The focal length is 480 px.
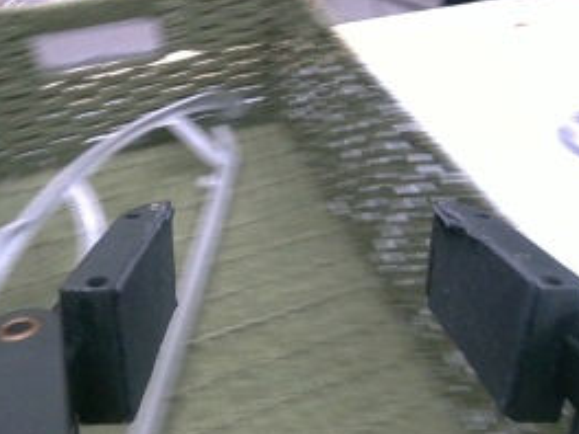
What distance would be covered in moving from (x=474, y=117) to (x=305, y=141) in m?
0.18

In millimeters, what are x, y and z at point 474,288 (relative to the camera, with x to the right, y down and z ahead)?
(33, 13, 87)

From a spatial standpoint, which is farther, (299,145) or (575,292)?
(299,145)

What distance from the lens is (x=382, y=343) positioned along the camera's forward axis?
0.28 meters

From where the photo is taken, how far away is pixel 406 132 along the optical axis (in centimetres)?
23.0

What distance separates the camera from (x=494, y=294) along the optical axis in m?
0.08

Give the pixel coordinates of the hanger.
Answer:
(91, 215)

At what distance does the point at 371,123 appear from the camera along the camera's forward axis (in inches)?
10.17

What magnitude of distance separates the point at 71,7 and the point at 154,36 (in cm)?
7.2

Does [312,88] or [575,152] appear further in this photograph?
[575,152]

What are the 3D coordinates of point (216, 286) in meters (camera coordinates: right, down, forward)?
(-0.045, 0.042, 0.291)

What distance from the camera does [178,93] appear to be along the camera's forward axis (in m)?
0.35

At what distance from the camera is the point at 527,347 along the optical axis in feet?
0.24

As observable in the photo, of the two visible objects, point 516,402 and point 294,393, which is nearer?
point 516,402

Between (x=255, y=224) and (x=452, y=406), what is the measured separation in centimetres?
15.9

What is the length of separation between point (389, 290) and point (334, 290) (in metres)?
0.03

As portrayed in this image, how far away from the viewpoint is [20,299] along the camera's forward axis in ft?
0.89

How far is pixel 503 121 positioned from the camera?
0.43 m
